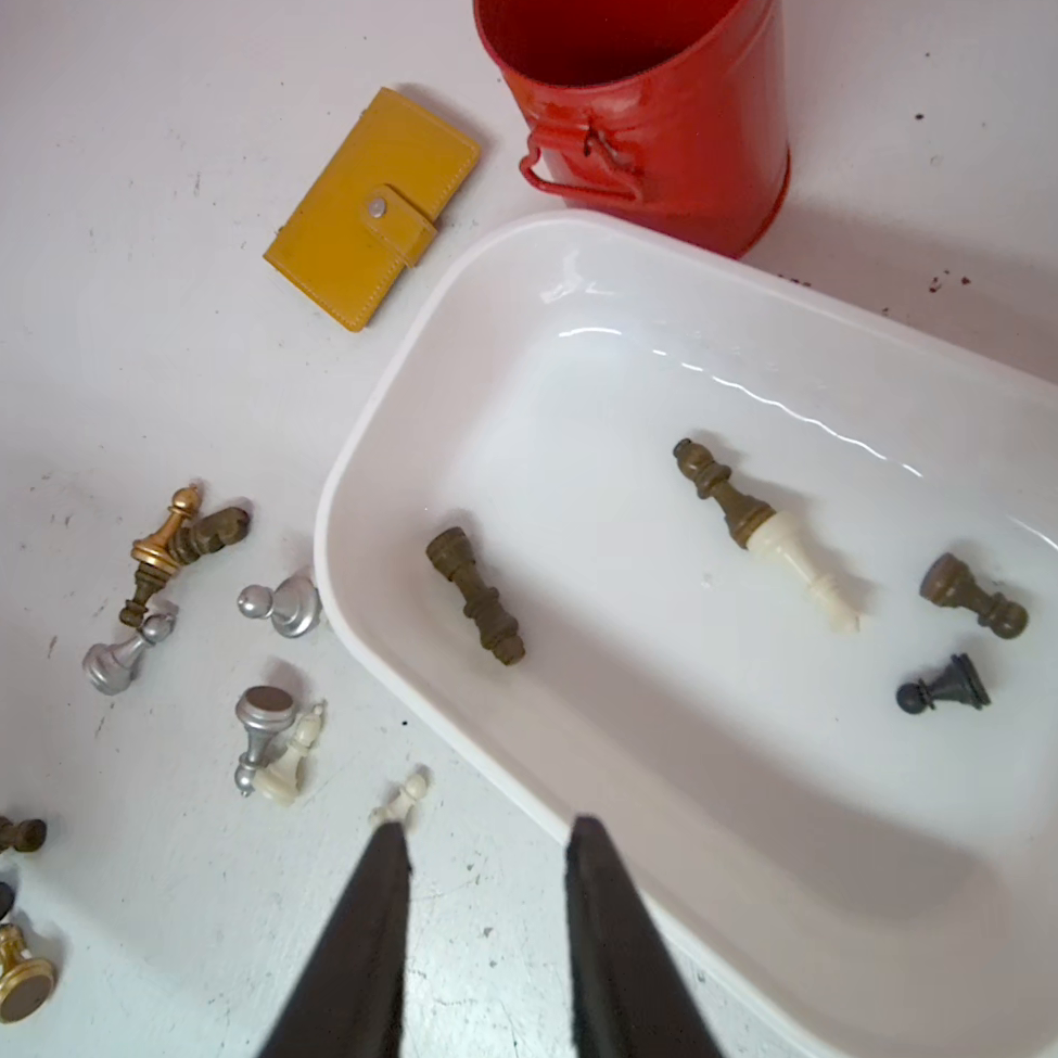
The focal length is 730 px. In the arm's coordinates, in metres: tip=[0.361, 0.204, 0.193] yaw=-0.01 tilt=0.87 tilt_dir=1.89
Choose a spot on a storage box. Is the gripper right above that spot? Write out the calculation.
Storage box: at (728, 785)
Spot straight below the gripper: (686, 772)
Offset right in the picture ≈ 0.014 m
Offset up in the picture ≈ -0.003 m
Picture right, in the arm's axes = (cos(yaw), sin(yaw)) = (cos(-0.01), sin(-0.01)) = (1.000, -0.010)
Picture up, in the arm's axes = (-sin(yaw), cos(yaw)) = (0.010, 1.000)
Move = offset right × picture right + offset up × picture up = 0.014 × (1.000, -0.010) + (-0.003) × (0.010, 1.000) = (0.014, -0.003) m
Goal = tip + move = (0.361, 0.204) + (0.014, -0.003) = (0.375, 0.201) m
Length of the move = √(0.014² + (-0.003)²) = 0.014 m
Lined up (within 0.02 m)? 0.014 < 0.02, so yes
